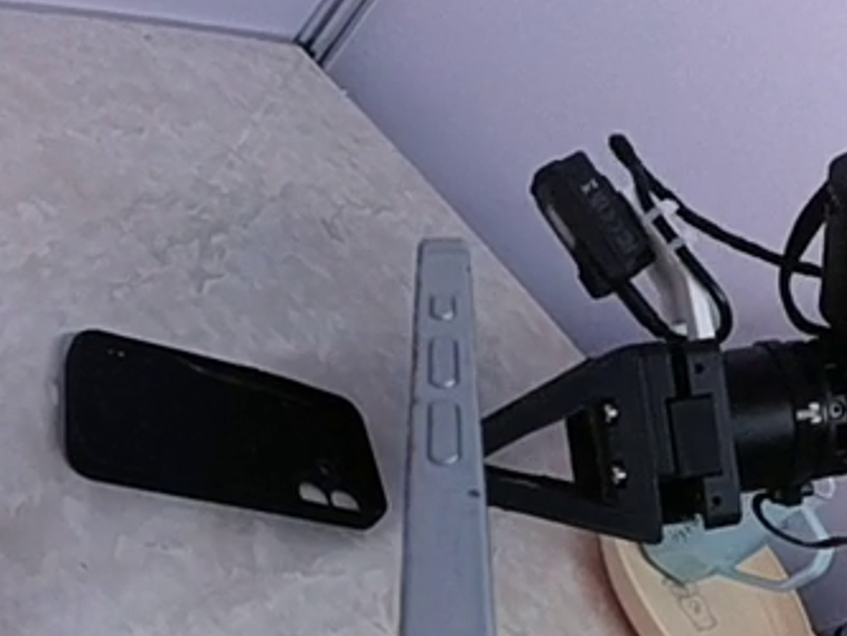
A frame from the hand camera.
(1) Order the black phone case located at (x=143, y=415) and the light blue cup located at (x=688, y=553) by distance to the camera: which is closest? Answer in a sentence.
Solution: In the depth comparison of the black phone case located at (x=143, y=415) and the light blue cup located at (x=688, y=553), the closer one is the black phone case.
